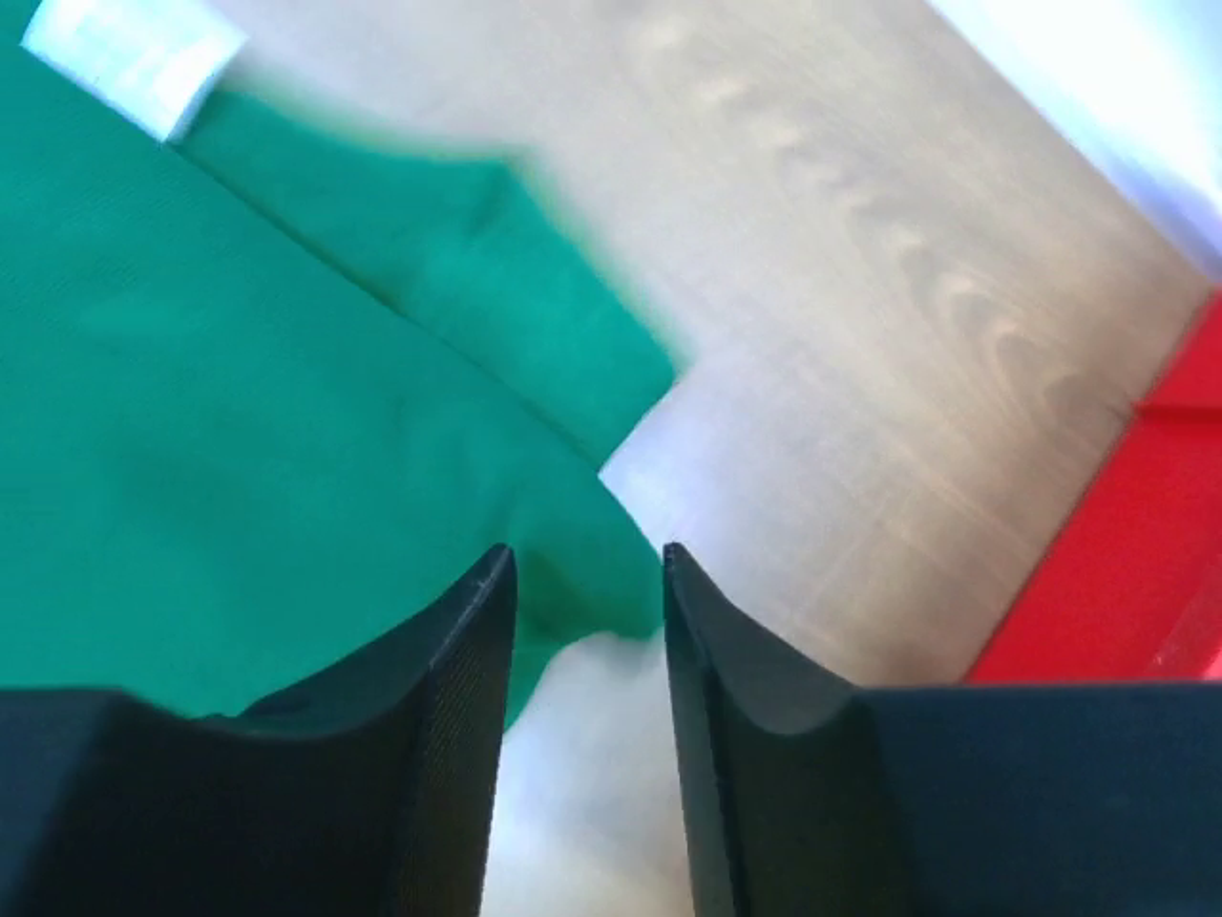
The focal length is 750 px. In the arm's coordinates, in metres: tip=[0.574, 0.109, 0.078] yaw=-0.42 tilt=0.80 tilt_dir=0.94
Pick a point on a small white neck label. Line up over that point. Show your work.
Small white neck label: at (149, 58)
Going straight down, the gripper lands at: (554, 522)
Gap right in the picture ≈ -0.091 m
Gap up in the picture ≈ 0.111 m
Picture right, in the arm's axes = (cos(yaw), sin(yaw)) = (cos(-0.42), sin(-0.42)) = (0.913, -0.408)
Picture up, in the arm's axes = (-sin(yaw), cos(yaw)) = (0.408, 0.913)
Move = gap right * picture right + gap up * picture up = -0.091 * (0.913, -0.408) + 0.111 * (0.408, 0.913) = (-0.038, 0.138) m
Target = tip + move = (0.574, 0.109) + (-0.038, 0.138) = (0.536, 0.247) m
Distance to move = sqrt((-0.038)^2 + 0.138^2) = 0.143 m
Lined up to begin with (within 0.02 m)? 0.143 >= 0.02, so no
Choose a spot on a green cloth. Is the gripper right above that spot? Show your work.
Green cloth: at (312, 367)
Going straight down, the gripper lands at: (554, 522)
Gap right in the picture ≈ -0.057 m
Gap up in the picture ≈ 0.040 m
Picture right, in the arm's axes = (cos(yaw), sin(yaw)) = (cos(-0.42), sin(-0.42)) = (0.913, -0.408)
Picture up, in the arm's axes = (-sin(yaw), cos(yaw)) = (0.408, 0.913)
Move = gap right * picture right + gap up * picture up = -0.057 * (0.913, -0.408) + 0.040 * (0.408, 0.913) = (-0.036, 0.060) m
Target = tip + move = (0.574, 0.109) + (-0.036, 0.060) = (0.538, 0.169) m
Distance to move = sqrt((-0.036)^2 + 0.060^2) = 0.070 m
Lined up (within 0.02 m)? 0.070 >= 0.02, so no
